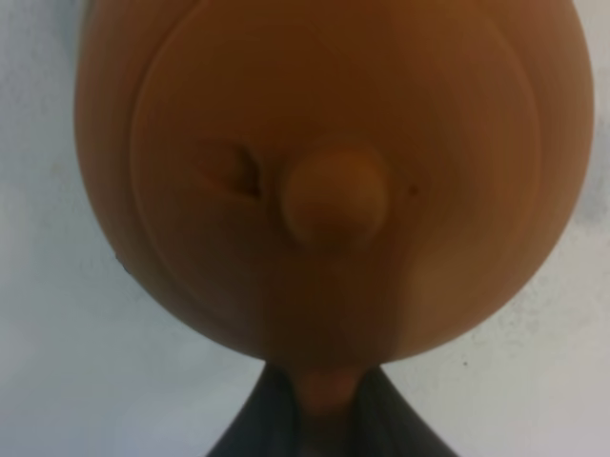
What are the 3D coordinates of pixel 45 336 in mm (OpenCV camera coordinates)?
(-87, 37, 196)

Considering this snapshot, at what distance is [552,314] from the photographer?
7.09 inches

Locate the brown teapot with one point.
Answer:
[334,182]

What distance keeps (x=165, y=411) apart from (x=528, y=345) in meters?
0.122

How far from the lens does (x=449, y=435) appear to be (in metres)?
0.194

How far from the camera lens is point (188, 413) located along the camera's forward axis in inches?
7.84

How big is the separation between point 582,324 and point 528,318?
1.6 cm

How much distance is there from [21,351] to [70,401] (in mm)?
24

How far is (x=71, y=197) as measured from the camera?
183mm

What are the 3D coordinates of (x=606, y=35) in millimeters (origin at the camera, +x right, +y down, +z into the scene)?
(80, -50, 155)

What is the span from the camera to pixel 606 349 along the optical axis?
18.1 centimetres

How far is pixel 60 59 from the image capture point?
17.1cm

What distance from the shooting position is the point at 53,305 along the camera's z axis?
19.3 cm

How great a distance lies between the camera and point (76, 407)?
0.664 feet
